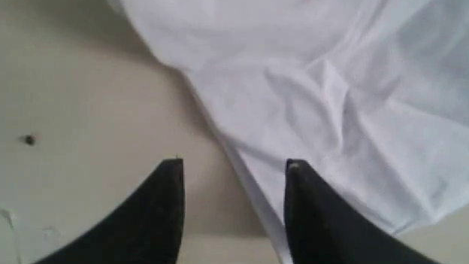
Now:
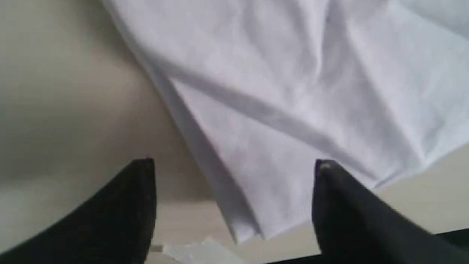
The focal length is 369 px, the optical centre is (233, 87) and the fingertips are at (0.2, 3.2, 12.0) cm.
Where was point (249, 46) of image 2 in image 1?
[289, 130]
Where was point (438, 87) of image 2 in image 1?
[439, 158]
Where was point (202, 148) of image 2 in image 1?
[258, 197]
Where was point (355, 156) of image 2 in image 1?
[374, 208]
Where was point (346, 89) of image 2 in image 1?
[363, 159]
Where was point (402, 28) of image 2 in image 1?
[402, 116]
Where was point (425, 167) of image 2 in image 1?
[436, 220]
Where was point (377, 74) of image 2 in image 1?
[385, 147]
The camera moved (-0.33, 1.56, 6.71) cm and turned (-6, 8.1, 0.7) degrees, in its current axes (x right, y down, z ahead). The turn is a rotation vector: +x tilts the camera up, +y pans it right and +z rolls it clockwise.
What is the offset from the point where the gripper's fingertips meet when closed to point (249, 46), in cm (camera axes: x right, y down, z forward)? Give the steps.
Same point in image 1: (289, 130)
Lens distortion: small
Corrected for the turn = (289, 130) rotated by (6, -8.1, -0.7) degrees = (236, 90)
Parallax in y = 90 - 46 = 44 px
Pixels from centre = 90 - 87 = 3 px
Depth = (focal length * move down - pixels from centre * move ahead) / parallax = (369 * 1.56 - 3 * 6.71) / 44 = (575.64 - 20.13) / 44 = 555.51 / 44 = 12.6 cm
Right of the camera = (x - centre x) * depth / focal length = (249 - 233) * 12.6 / 369 = 0.5 cm
Down from the camera = (y - centre y) * depth / focal length = (46 - 87) * 12.6 / 369 = -1.4 cm
Offset = (right, down, depth) - fingertips = (0.5, -1.4, 12.6) - (0.2, 3.2, 12.0) = (0.3, -4.6, 0.6) cm
If I closed now, would that point be between the fingertips? no
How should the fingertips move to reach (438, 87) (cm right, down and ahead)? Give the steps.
Same point in image 1: (439, 158)
Lens distortion: small
Corrected for the turn = (439, 158) rotated by (6, -8.1, -0.7) degrees = (373, 113)
Parallax in x = 373 - 438 = -65 px
Pixels from centre = 373 - 233 = 140 px
Depth = (focal length * move right - pixels from centre * move ahead) / parallax = (369 * (-0.33) - 140 * 6.71) / (-65) = (-121.77 - 939.4) / (-65) = -1061.17 / (-65) = 16.3 cm
Right of the camera = (x - centre x) * depth / focal length = (438 - 233) * 16.3 / 369 = 9.1 cm
Down from the camera = (y - centre y) * depth / focal length = (87 - 87) * 16.3 / 369 = 0.0 cm
Offset = (right, down, depth) - fingertips = (9.1, 0.0, 16.3) - (0.2, 3.2, 12.0) = (8.9, -3.2, 4.3) cm
If I closed now, would that point be between the fingertips? no
